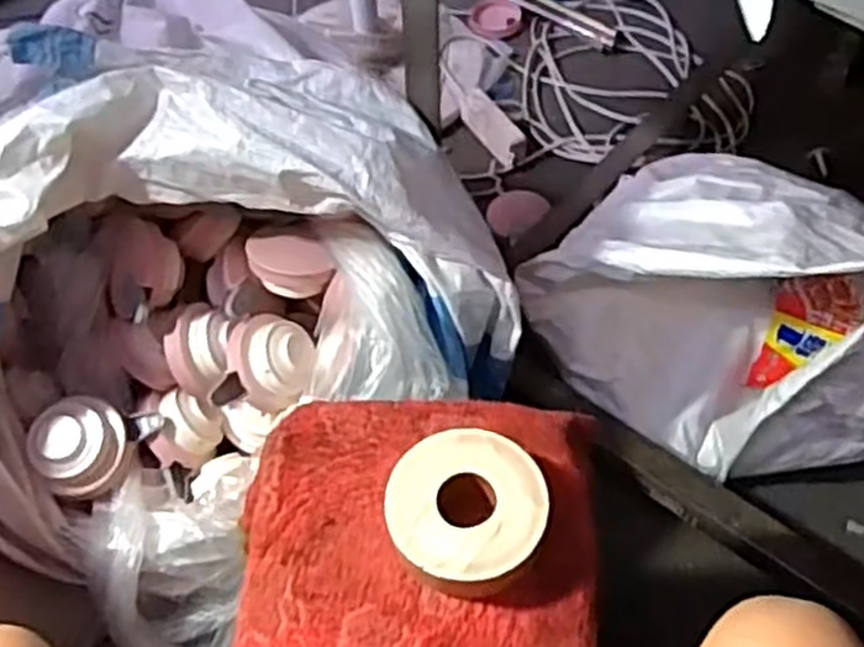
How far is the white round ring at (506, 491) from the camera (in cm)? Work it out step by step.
Edge pixels: (466, 428), (466, 598)
True span ≈ 10.5 cm
Apparent span = 598 - 428 = 170 px
Focal length ≈ 880 px
Depth = focal length * true span / apparent span = 880 * 10.5 / 170 = 54.4 cm
